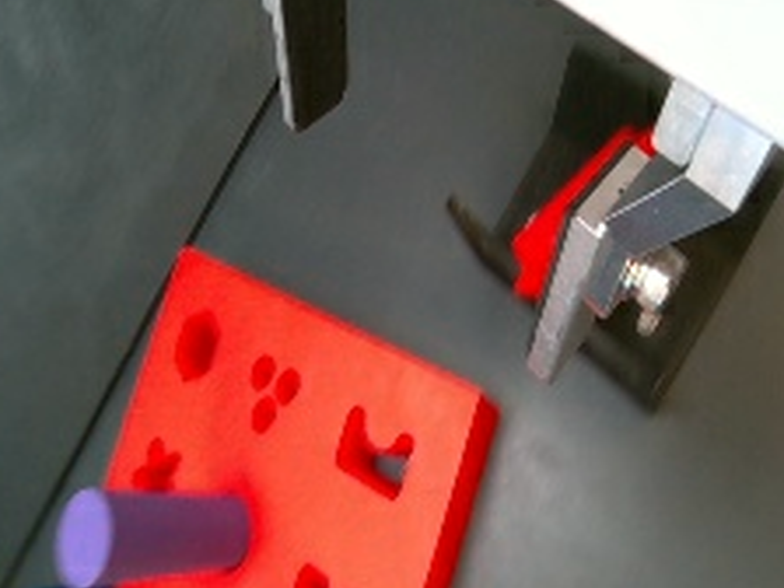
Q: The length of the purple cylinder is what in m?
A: 0.099 metres
